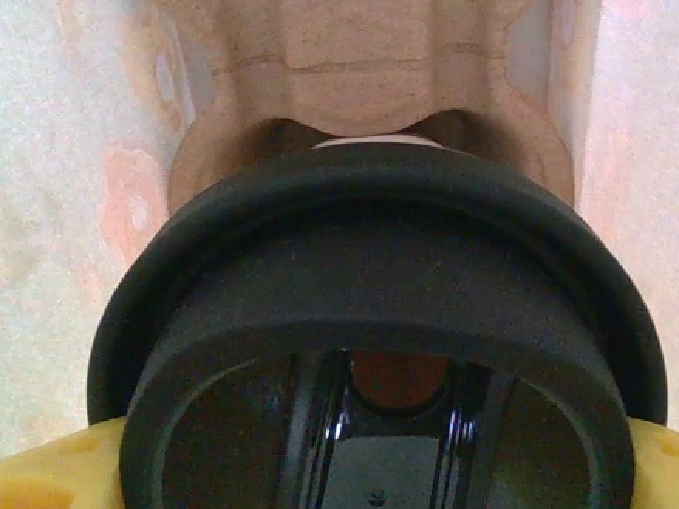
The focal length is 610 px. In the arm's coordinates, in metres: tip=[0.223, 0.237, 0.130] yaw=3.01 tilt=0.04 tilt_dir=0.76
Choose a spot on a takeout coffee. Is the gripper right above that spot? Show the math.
Takeout coffee: at (376, 384)
Going straight down, the gripper lands at: (392, 451)
Gap right in the image ≈ -0.001 m
Gap up in the image ≈ 0.022 m
Image right, in the arm's axes = (cos(yaw), sin(yaw)) = (cos(3.01), sin(3.01)) = (-0.991, 0.131)
Image up, in the arm's axes = (-sin(yaw), cos(yaw)) = (-0.131, -0.991)
Move = gap right × image right + gap up × image up = -0.001 × (-0.991, 0.131) + 0.022 × (-0.131, -0.991) = (-0.002, -0.022) m
Target = tip + move = (0.223, 0.237) + (-0.002, -0.022) = (0.221, 0.215) m
Length of the move = √((-0.002)² + (-0.022)²) = 0.022 m
Lined up (within 0.02 m)? 0.022 ≥ 0.02, so no
